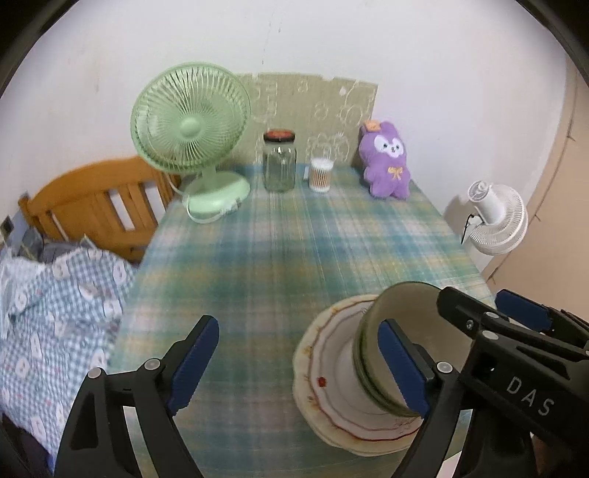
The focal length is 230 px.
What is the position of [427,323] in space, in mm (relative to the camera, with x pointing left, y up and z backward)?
(-129, -66, -191)

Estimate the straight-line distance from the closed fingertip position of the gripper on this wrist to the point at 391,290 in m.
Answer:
0.105

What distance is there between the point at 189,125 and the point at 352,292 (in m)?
0.376

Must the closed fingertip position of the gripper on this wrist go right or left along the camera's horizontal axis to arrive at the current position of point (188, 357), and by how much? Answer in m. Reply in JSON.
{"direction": "left", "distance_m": 0.043}

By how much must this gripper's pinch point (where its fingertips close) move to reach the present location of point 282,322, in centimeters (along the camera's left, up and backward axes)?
(2.0, -5.8, -17.9)

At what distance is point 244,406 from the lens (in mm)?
226

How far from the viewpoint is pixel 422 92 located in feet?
1.478

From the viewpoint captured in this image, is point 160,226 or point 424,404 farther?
point 160,226

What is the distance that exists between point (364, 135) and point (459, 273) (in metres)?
0.413

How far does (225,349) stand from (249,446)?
136 millimetres

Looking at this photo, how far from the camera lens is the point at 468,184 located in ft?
2.286

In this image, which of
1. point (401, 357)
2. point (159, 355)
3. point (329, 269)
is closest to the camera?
point (401, 357)

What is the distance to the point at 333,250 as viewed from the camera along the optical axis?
1.345 feet

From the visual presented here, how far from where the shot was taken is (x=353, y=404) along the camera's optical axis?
0.660 ft

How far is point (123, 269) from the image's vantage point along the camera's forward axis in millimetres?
622

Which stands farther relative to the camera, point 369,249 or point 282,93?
point 282,93

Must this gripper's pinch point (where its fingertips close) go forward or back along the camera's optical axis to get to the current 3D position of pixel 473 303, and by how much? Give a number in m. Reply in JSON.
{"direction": "back", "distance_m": 0.041}

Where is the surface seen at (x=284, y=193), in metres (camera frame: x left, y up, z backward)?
(0.030, 0.153, -0.533)

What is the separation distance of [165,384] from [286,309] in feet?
0.877

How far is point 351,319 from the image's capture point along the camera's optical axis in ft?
0.878

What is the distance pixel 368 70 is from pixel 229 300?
627 millimetres

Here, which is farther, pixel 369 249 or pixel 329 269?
pixel 369 249

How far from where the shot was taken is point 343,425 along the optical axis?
17.5 centimetres

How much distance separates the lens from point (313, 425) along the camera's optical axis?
0.184 m

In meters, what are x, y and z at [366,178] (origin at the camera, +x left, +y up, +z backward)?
(-0.180, 0.202, -0.541)

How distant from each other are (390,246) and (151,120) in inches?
19.64

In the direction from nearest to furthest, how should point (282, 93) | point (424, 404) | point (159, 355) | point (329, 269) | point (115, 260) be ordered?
1. point (424, 404)
2. point (159, 355)
3. point (329, 269)
4. point (282, 93)
5. point (115, 260)
